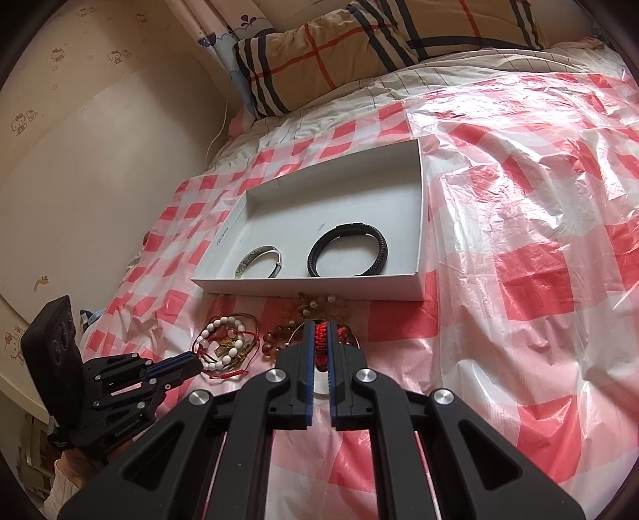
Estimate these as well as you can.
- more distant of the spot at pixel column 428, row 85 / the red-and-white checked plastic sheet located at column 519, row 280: The spot at pixel column 428, row 85
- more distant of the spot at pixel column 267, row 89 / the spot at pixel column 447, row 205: The spot at pixel column 267, row 89
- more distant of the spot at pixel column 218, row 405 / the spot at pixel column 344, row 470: The spot at pixel column 344, row 470
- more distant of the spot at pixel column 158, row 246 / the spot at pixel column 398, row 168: The spot at pixel column 158, row 246
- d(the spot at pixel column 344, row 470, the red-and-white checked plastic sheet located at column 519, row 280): 163 mm
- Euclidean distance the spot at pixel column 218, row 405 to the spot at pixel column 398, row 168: 292 mm
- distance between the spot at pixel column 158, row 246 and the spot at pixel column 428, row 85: 844 mm
